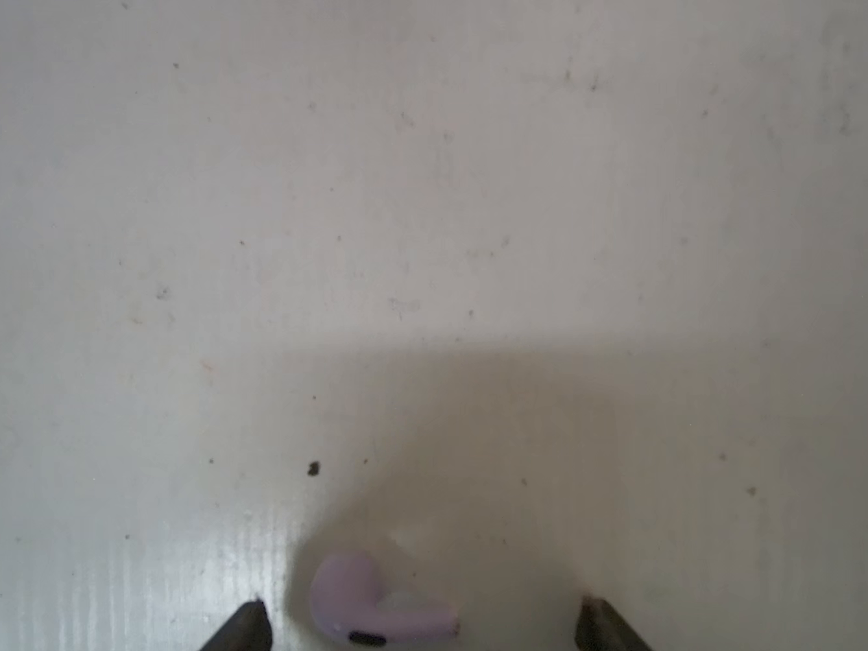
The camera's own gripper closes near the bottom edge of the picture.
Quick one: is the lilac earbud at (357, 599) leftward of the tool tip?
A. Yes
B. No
A
